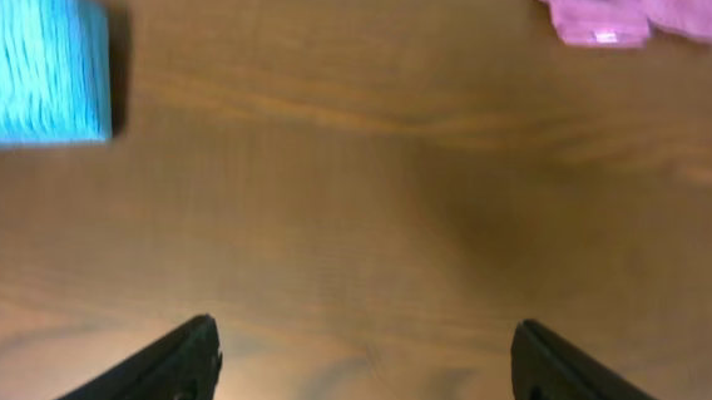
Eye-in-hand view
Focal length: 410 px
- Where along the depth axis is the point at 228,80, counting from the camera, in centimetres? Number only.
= 36.5
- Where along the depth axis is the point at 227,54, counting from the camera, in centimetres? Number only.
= 37.3
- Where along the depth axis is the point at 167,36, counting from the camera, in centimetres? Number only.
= 37.5
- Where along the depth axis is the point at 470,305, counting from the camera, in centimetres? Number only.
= 31.9
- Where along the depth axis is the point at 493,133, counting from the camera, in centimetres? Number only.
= 36.5
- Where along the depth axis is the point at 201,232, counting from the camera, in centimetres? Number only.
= 32.4
